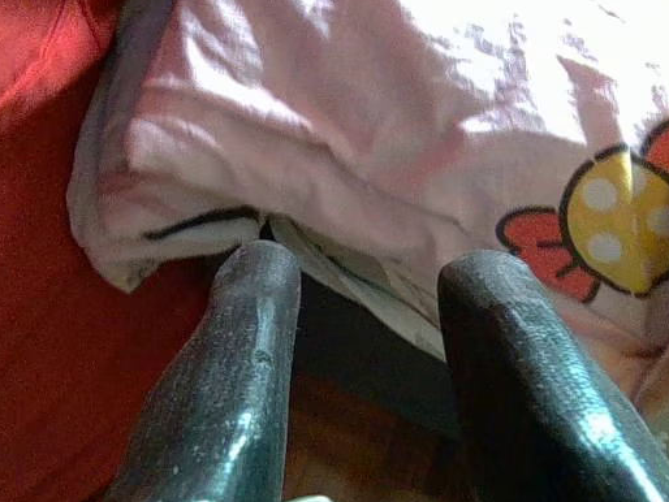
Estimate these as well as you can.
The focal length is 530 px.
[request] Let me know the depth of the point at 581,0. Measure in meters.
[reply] 0.267 m.
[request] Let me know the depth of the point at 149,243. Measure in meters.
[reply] 0.353 m.
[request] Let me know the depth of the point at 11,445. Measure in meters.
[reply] 0.354 m.
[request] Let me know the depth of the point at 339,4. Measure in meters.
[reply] 0.252 m.
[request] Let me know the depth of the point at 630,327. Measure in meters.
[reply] 0.257 m.
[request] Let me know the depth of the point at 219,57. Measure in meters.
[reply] 0.258 m.
